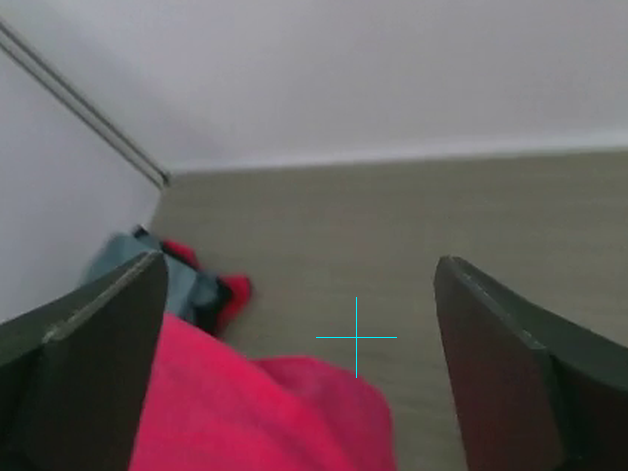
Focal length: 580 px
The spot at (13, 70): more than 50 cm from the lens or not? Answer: yes
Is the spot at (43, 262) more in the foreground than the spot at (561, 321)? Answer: no
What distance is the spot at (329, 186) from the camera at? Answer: about 82.6 cm
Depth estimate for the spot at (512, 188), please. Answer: about 67.1 cm
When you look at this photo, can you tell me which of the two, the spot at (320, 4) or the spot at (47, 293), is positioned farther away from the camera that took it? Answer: the spot at (47, 293)
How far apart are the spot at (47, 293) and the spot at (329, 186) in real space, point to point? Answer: about 47.6 cm
